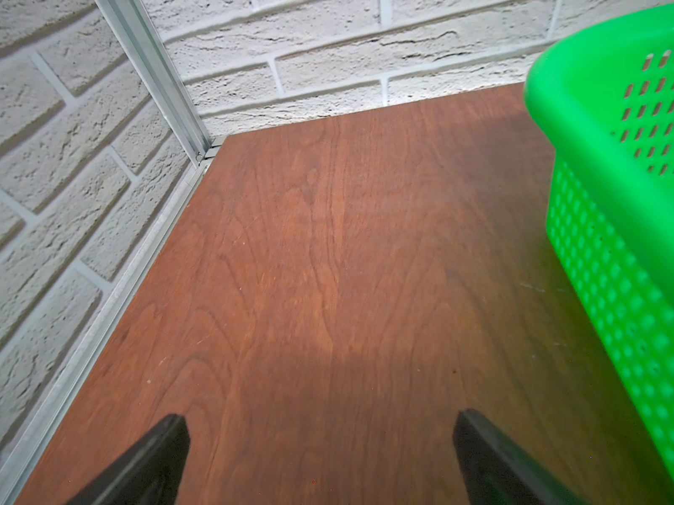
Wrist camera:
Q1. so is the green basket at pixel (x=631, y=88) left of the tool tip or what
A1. no

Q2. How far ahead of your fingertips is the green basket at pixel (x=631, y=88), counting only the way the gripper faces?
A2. 10.5 cm more.

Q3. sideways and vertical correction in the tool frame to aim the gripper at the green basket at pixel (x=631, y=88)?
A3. You'd move 15.9 cm right and 9.5 cm up.

